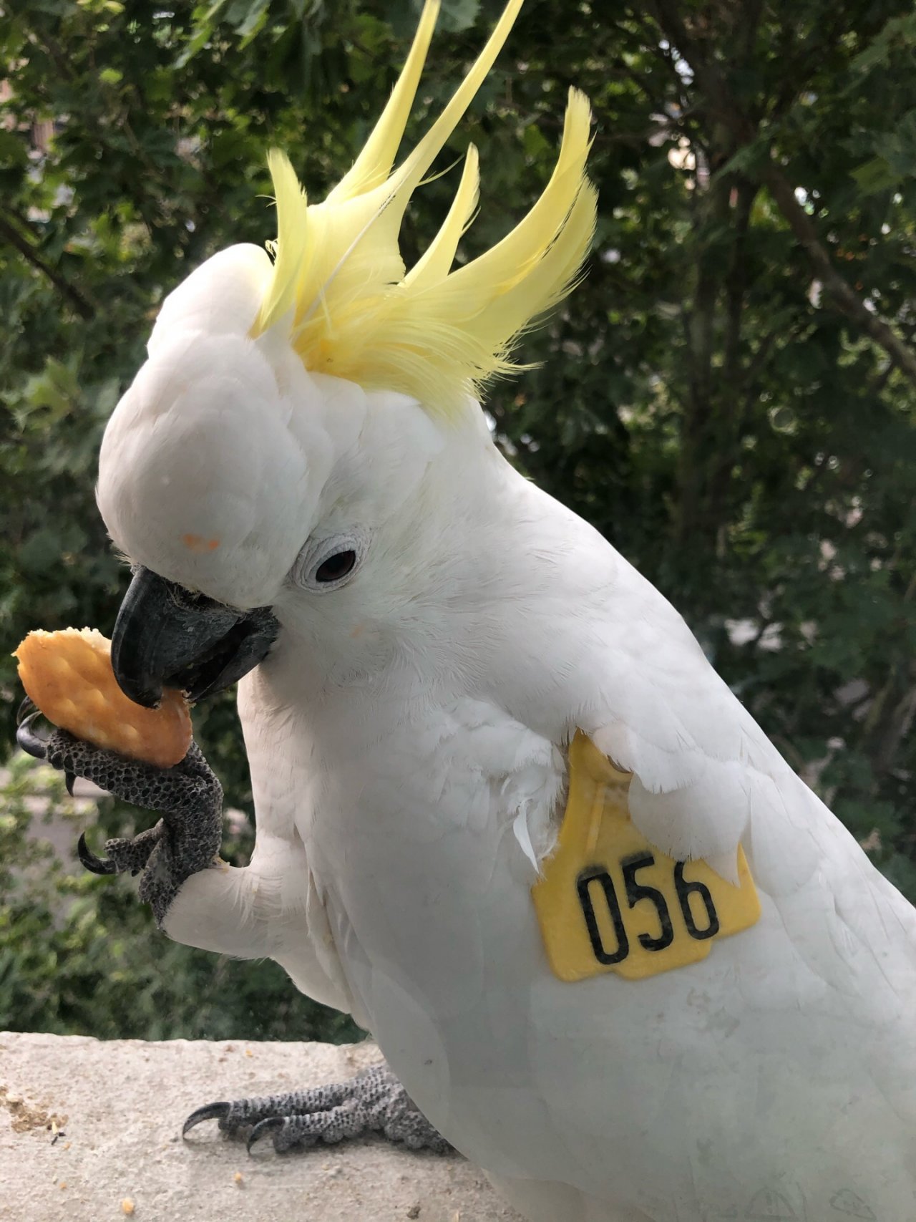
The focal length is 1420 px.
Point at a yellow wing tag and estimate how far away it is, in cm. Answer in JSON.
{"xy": [627, 888], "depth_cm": 32.1}
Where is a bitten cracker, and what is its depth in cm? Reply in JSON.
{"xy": [99, 698], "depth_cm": 34.3}
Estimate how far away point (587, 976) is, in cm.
32.2
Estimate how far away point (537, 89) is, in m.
0.501
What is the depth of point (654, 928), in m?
0.321
